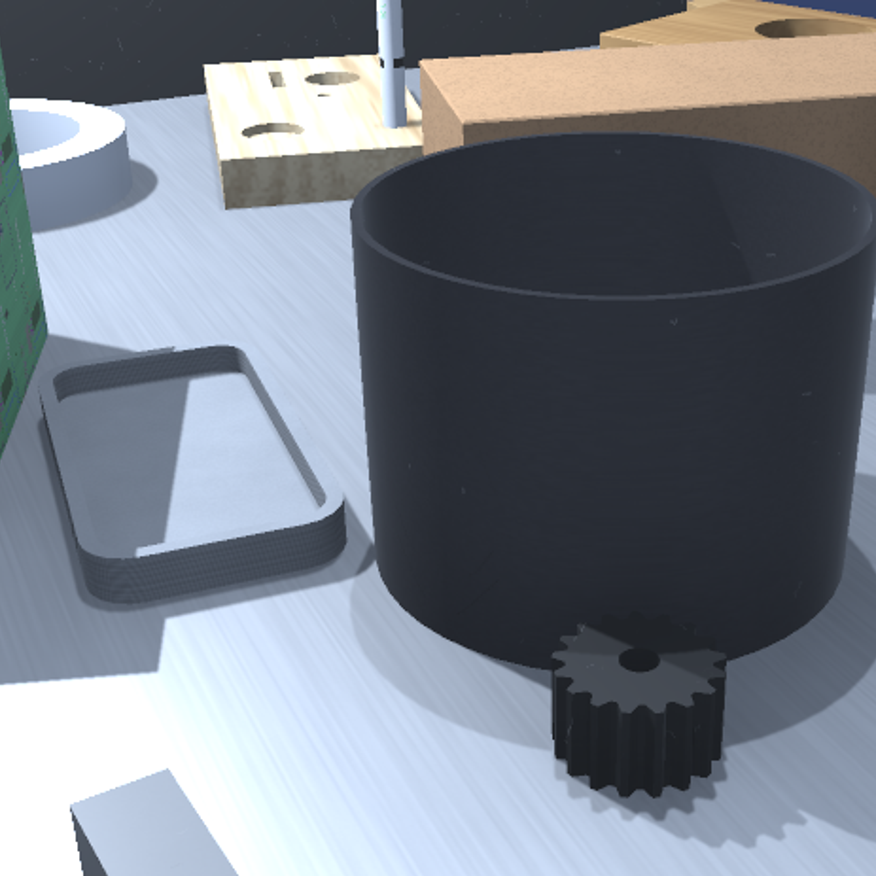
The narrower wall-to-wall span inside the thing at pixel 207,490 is 2.1 inches.
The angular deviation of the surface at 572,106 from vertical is 88°.
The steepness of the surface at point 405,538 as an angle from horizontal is 89°.
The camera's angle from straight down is 63°.
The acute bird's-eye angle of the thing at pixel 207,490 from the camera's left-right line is 72°.
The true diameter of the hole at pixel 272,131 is 1.0 inches.
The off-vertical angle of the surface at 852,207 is 0°.
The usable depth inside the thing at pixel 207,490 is 0.3 inches.
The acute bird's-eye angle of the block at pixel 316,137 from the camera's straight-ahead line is 9°.
